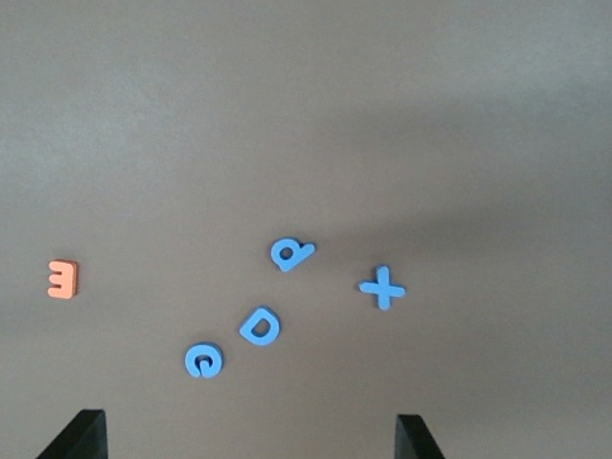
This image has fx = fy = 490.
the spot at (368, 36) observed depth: 38.2 cm
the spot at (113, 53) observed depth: 37.4 cm
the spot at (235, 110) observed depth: 38.7 cm
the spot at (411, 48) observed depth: 38.6 cm
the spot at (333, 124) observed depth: 39.4 cm
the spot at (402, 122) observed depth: 39.7 cm
